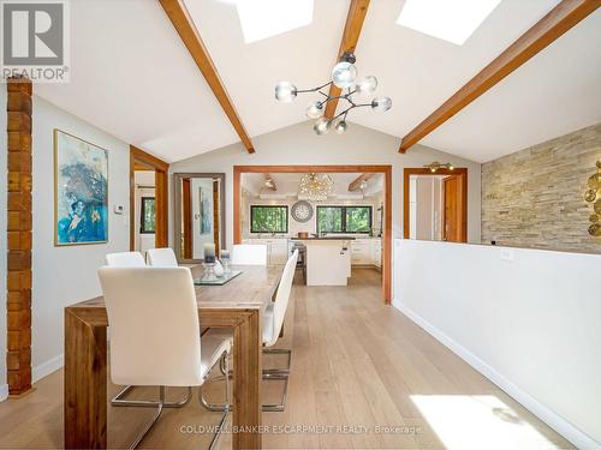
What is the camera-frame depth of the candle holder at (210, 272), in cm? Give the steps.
Edge pixels: (209, 262), (209, 281)
Actual size parallel to the image plane ≈ 13.8 cm
Size in the image = 281 - 262 = 19 px
Focal length ≈ 310 px
Depth = focal length × actual size / size in the image = 310 × 13.8 / 19 = 225.2 cm
